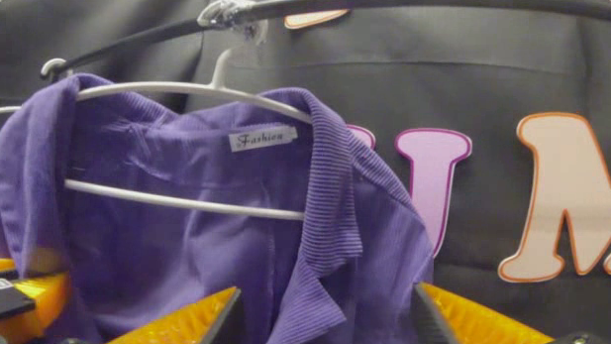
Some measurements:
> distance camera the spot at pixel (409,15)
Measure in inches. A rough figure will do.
21 inches.
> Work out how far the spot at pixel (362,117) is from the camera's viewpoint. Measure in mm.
579 millimetres.
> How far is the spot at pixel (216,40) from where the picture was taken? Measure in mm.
717 millimetres.
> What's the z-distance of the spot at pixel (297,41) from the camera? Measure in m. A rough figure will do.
0.66 metres.
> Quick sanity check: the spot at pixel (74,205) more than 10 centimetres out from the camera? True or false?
True.
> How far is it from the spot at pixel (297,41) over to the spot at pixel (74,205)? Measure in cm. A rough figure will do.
61 centimetres.
